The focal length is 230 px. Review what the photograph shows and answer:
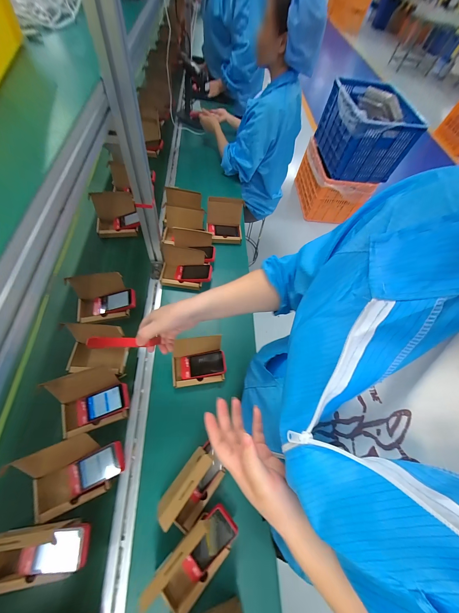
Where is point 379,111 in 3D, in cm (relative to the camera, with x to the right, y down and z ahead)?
(109.2, -141.4, 167.0)

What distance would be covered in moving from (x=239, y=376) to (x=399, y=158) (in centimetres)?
219.4

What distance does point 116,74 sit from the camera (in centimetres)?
48.5

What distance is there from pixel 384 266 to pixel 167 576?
0.561 metres

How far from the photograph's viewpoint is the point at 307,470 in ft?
0.742

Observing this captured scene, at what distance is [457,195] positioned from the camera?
0.604 ft

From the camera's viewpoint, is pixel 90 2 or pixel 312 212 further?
pixel 312 212

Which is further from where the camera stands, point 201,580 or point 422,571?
point 201,580

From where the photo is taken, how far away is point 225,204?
88.0 cm

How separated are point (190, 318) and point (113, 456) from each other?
37.3cm

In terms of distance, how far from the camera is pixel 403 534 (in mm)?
171

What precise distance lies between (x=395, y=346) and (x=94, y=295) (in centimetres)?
78.4

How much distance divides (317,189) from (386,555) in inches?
88.17

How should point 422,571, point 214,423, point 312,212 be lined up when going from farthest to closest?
point 312,212, point 214,423, point 422,571

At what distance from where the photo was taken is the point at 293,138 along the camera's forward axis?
1.105 m

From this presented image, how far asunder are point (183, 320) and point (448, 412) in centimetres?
34.7

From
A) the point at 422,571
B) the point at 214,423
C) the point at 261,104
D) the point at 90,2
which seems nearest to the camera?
the point at 422,571

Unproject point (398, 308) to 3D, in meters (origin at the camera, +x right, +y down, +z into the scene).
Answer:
(0.133, 0.001, 0.181)

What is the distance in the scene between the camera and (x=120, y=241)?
35.90 inches

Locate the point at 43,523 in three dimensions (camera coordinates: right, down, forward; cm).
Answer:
(-37.5, 43.5, 46.4)

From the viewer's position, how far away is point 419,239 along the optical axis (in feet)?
0.635

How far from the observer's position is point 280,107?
93.8cm
